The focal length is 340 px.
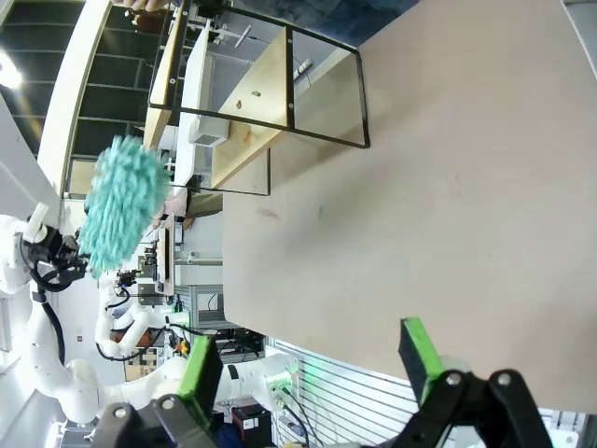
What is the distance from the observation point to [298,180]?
770mm

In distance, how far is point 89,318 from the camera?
4.83m

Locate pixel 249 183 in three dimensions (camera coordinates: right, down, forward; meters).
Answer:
(-0.155, -0.147, 1.032)

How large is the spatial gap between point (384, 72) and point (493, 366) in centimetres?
48.7

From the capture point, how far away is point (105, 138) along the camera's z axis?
188.62 inches

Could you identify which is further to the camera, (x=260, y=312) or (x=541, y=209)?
(x=260, y=312)

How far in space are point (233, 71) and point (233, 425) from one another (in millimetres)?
2557

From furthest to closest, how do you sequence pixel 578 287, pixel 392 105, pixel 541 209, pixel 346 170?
pixel 346 170 → pixel 392 105 → pixel 541 209 → pixel 578 287

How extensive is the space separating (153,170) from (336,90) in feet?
1.35

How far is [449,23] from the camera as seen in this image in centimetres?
40.1

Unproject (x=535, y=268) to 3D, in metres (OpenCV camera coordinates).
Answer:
(0.263, 0.042, 0.307)

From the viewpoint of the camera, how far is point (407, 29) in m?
0.47

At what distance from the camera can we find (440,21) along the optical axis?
413mm

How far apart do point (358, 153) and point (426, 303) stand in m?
0.29

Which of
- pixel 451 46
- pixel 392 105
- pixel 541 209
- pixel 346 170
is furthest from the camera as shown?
pixel 346 170

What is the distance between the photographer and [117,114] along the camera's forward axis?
15.896 feet

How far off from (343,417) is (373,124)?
72.2 cm

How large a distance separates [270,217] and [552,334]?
725 millimetres

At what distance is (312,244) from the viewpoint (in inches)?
27.85

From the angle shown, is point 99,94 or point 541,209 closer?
point 541,209

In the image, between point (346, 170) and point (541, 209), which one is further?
point (346, 170)

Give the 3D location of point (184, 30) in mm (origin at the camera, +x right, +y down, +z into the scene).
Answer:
(-171, -299, 418)

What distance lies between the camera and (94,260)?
528mm
